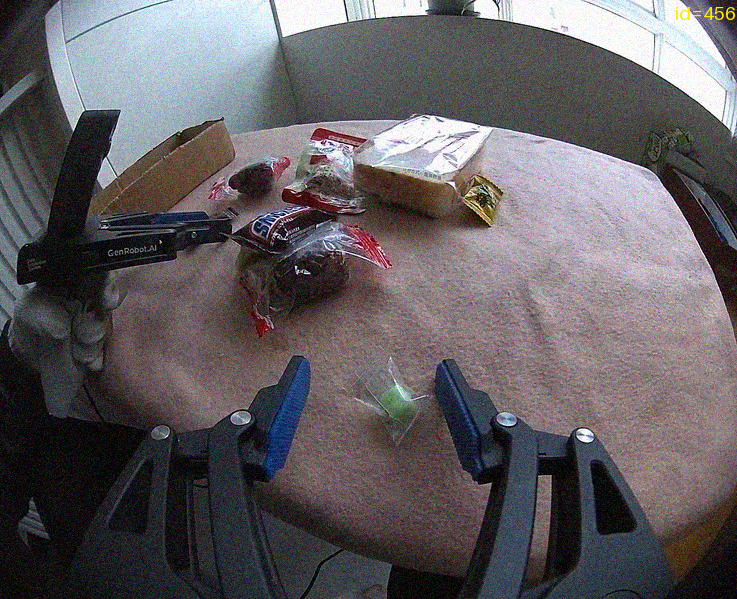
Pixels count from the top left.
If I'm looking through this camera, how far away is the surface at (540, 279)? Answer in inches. 5.7 in
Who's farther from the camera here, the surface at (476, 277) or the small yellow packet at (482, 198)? the small yellow packet at (482, 198)
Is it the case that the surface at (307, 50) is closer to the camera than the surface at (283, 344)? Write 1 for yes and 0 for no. 0
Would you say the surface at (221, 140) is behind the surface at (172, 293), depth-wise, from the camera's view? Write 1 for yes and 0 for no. 1
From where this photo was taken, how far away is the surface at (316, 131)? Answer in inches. 9.6 in
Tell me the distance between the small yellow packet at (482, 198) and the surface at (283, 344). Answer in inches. 6.5 in
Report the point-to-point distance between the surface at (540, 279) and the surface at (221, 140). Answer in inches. 15.4 in
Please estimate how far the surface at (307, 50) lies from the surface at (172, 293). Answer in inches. 32.2 in
